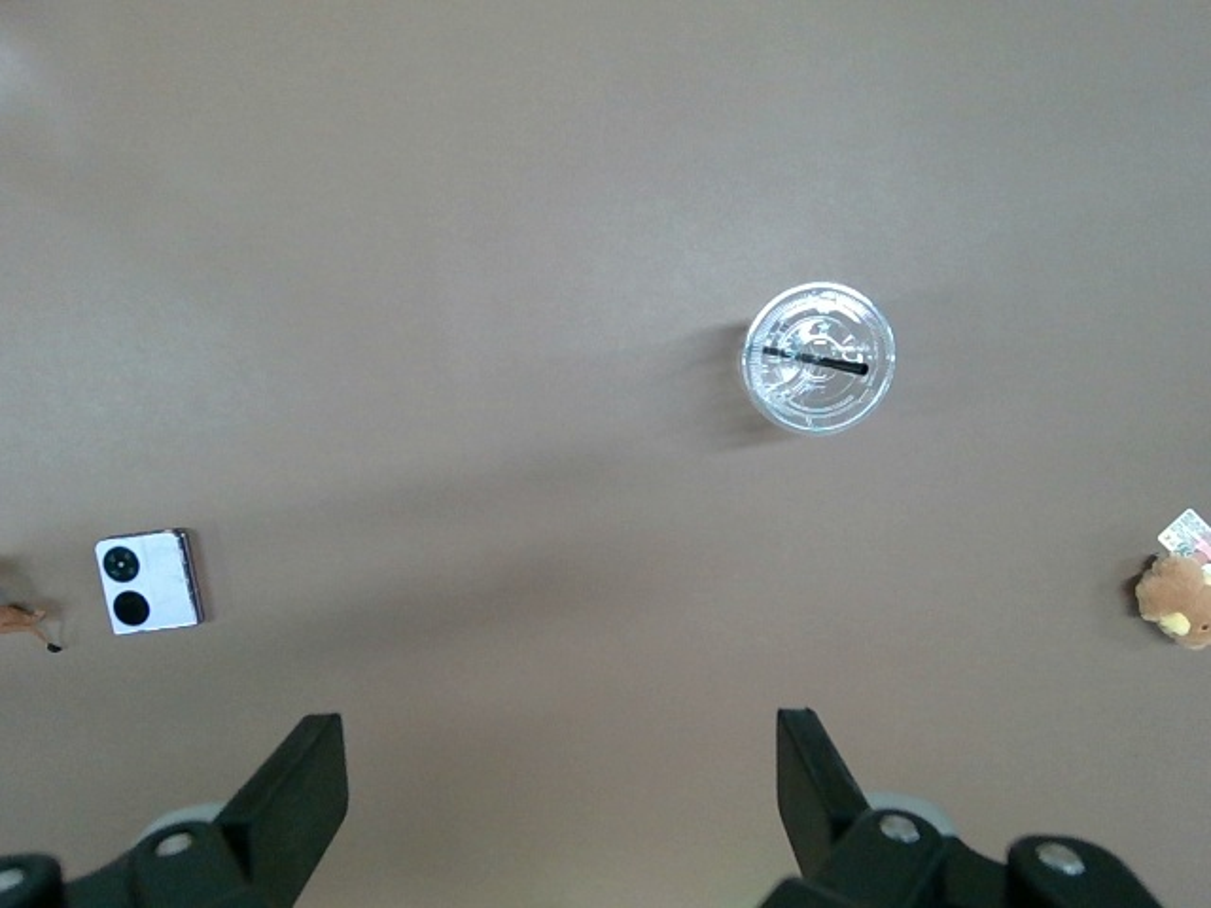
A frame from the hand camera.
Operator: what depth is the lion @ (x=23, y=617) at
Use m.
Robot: 0.648 m
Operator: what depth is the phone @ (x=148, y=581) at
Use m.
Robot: 0.634 m
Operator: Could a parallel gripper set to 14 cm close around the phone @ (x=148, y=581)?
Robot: Yes
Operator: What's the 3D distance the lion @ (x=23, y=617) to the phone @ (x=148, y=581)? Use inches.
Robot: 5.0 in
